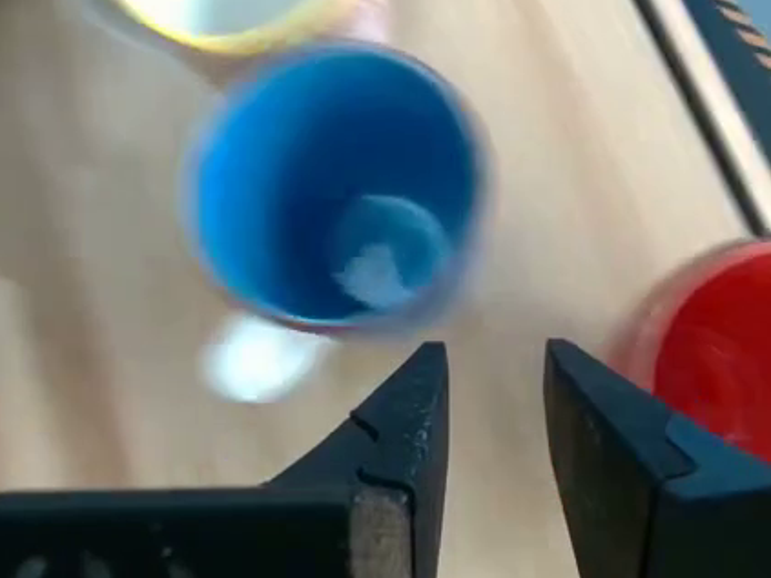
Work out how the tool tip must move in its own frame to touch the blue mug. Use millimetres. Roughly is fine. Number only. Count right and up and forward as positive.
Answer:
-54, 6, 141
